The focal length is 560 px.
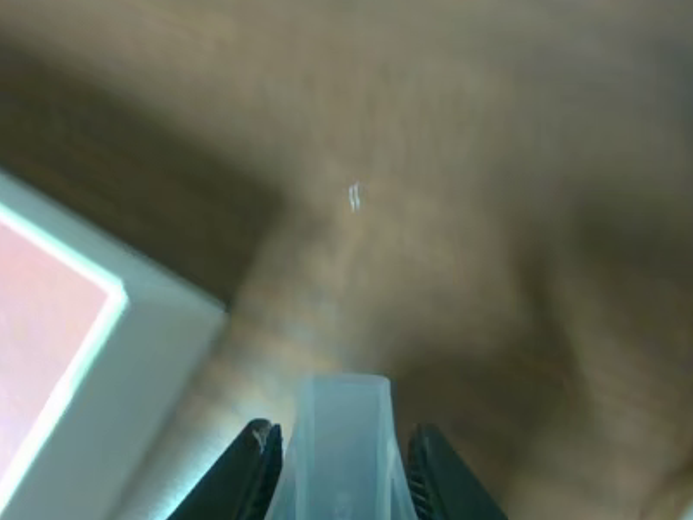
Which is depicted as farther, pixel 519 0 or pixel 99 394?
pixel 519 0

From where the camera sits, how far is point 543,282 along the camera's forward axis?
0.228m

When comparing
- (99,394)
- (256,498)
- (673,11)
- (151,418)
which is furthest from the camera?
(673,11)

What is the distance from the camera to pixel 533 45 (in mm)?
243

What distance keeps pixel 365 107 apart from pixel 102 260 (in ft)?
0.428

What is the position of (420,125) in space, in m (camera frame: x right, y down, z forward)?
(0.032, -0.058, 0.242)

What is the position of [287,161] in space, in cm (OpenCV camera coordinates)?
(-2.6, -4.3, 24.4)

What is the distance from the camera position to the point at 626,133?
23.4 cm

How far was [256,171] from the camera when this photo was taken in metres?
0.244

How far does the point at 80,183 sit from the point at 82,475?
0.130 metres

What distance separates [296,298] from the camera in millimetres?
235

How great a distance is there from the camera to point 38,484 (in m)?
0.156

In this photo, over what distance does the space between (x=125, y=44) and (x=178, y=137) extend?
5.4cm

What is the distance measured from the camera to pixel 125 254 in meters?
0.236

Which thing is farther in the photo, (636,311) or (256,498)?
(636,311)

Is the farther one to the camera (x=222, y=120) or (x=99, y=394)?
(x=222, y=120)

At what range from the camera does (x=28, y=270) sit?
244mm

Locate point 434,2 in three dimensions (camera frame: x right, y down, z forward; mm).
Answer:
(39, -115, 249)

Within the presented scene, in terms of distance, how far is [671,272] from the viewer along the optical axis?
0.737 feet

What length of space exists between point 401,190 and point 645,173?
0.328ft

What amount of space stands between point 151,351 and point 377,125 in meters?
0.133

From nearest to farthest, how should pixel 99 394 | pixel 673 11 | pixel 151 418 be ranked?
pixel 99 394
pixel 151 418
pixel 673 11

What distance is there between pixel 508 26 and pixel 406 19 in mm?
44
